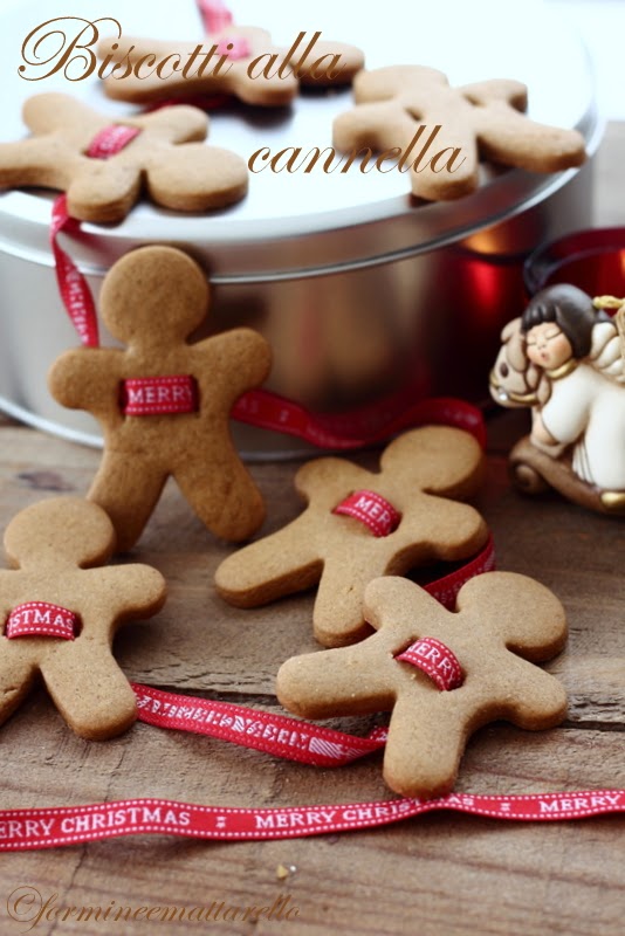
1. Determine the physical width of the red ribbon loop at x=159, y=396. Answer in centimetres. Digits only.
1.1
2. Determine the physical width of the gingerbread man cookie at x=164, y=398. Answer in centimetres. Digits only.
6.2
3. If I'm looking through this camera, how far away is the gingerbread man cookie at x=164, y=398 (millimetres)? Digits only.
594
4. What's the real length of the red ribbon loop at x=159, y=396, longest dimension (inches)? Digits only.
0.9
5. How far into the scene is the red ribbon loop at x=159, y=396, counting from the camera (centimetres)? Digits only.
59.4
